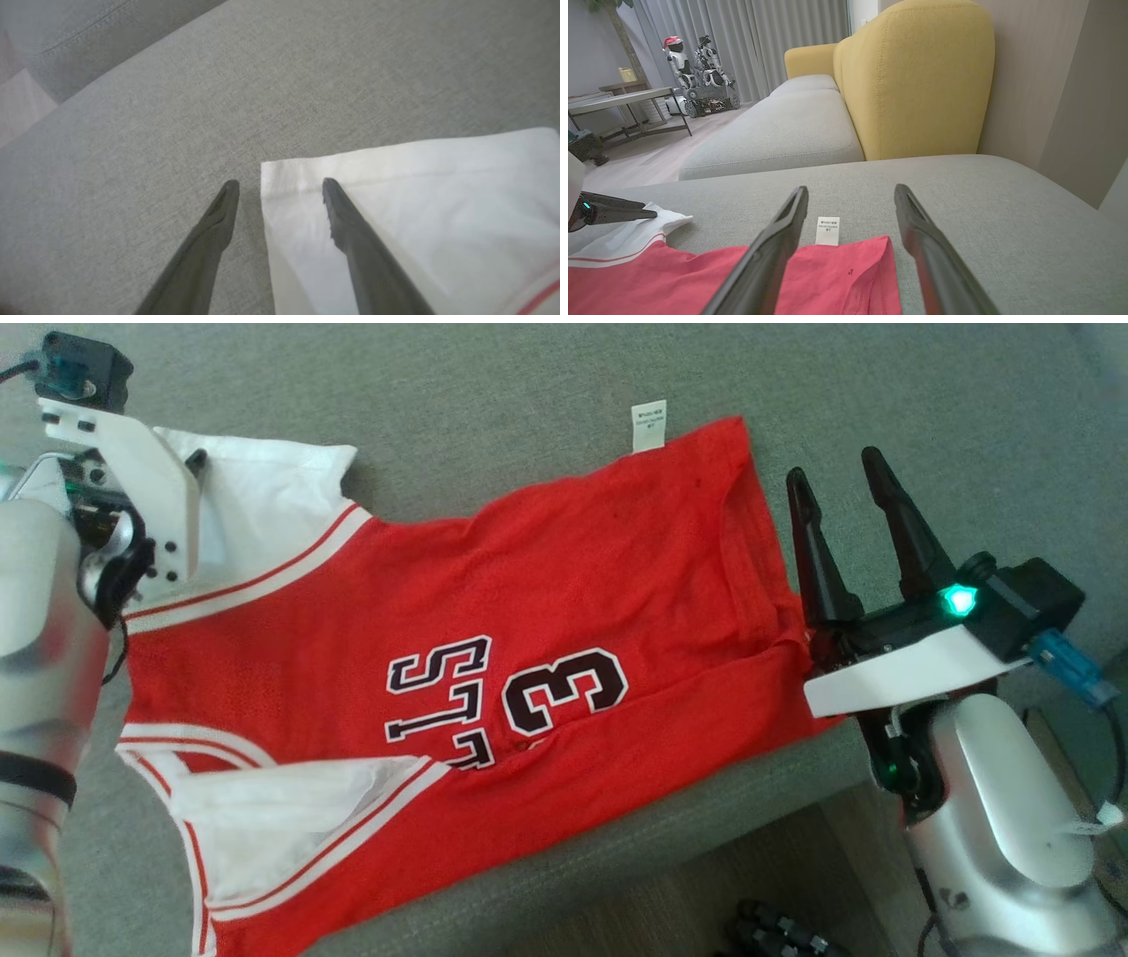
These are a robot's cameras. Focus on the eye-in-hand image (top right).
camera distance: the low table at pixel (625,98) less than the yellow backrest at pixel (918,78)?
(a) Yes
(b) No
b
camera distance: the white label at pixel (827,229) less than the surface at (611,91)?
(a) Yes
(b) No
a
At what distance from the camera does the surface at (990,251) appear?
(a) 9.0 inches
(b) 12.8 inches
a
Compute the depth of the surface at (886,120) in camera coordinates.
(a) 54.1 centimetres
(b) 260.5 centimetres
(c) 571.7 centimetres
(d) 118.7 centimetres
a
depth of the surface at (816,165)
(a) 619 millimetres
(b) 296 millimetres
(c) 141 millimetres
a
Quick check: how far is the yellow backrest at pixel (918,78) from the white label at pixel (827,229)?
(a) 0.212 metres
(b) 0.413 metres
b
